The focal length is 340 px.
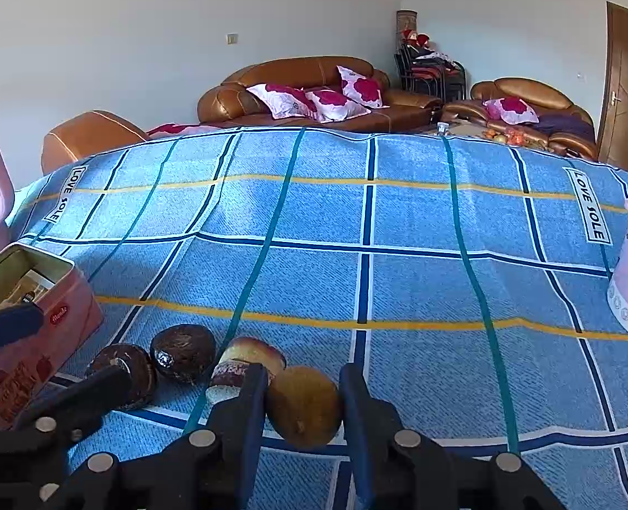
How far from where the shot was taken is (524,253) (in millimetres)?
247

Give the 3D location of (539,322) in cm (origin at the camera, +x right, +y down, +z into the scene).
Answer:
(14.6, 4.0, 18.2)

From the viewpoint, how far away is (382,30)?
335.5cm

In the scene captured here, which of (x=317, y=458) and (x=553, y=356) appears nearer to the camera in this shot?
(x=317, y=458)

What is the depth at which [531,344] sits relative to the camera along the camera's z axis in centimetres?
16.7

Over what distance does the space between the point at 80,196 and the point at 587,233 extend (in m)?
0.56

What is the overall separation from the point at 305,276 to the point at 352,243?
52 mm

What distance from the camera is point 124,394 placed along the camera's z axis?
11.3cm

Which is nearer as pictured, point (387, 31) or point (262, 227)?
point (262, 227)

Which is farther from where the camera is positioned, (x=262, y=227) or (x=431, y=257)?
(x=262, y=227)

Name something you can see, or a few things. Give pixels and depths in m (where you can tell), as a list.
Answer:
- brown kiwi [305,405]: 0.100 m
- tin [22,346]
- table [407,236]: 0.268 m

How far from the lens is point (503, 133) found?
65.54 inches

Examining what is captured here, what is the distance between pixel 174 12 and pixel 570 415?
108.99 inches

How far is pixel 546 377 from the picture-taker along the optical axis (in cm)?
14.7

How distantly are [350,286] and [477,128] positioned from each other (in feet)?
7.32

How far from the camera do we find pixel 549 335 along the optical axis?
0.567 ft

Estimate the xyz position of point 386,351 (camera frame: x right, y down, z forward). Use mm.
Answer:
(40, 52, 178)

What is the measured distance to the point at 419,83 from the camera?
328.3cm
